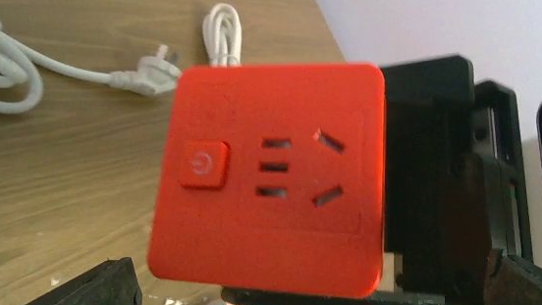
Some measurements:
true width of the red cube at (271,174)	2 inches.
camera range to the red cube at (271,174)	4 inches.
